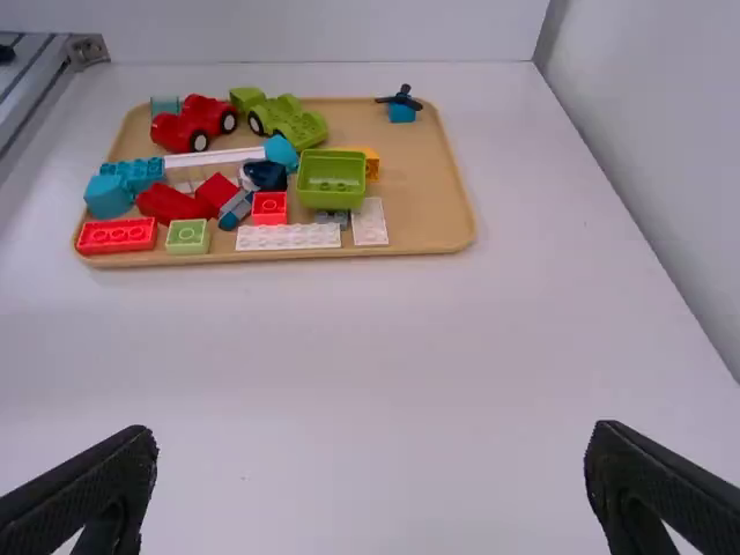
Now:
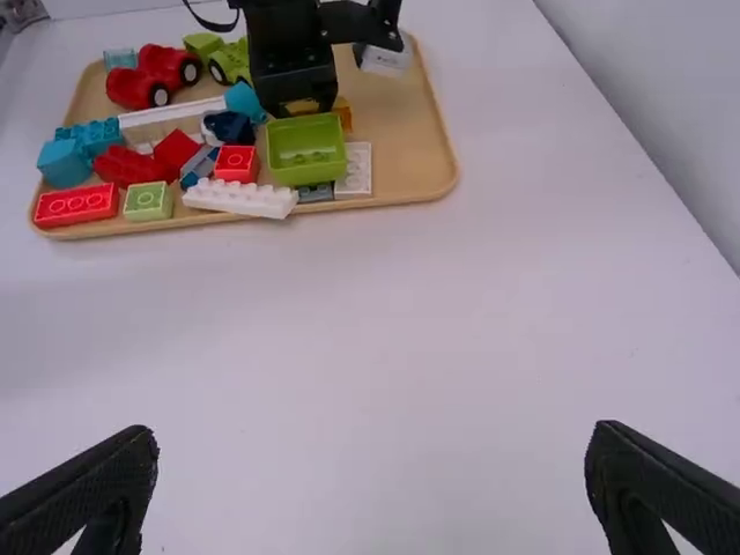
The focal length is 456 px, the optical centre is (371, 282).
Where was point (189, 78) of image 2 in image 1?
[227, 127]
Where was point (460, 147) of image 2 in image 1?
[475, 206]
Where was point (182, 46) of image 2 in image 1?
[225, 98]
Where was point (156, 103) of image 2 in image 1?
[195, 148]
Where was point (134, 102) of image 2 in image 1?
[176, 145]
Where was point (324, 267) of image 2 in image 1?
[346, 310]
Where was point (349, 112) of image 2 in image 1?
[376, 164]
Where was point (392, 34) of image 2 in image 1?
moved
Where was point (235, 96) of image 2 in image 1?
[273, 147]
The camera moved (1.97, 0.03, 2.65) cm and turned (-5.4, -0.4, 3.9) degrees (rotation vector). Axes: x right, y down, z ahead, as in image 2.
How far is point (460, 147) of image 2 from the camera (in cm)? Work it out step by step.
Same point in image 1: (475, 206)
Lens distortion: small
Without the rotation = (475, 206) rotated by (5.4, 0.4, -3.9) degrees = (474, 154)
Disparity in x = 474 - 460 = 14 px
Pixels from centre = 474 - 371 = 103 px
Depth = (focal length * move right - pixels from centre * move ahead) / disparity = (456 * 1.97 - 103 * 2.65) / 14 = (898.32 - 272.95) / 14 = 625.37 / 14 = 44.7 cm
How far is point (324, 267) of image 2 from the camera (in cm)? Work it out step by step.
Same point in image 1: (346, 310)
Lens distortion: small
Without the rotation = (346, 310) rotated by (5.4, 0.4, -3.9) degrees = (350, 269)
Disparity in x = 350 - 324 = 26 px
Pixels from centre = 350 - 371 = -21 px
Depth = (focal length * move right - pixels from centre * move ahead) / disparity = (456 * 1.97 - (-21) * 2.65) / 26 = (898.32 - (-55.65)) / 26 = 953.97 / 26 = 36.7 cm
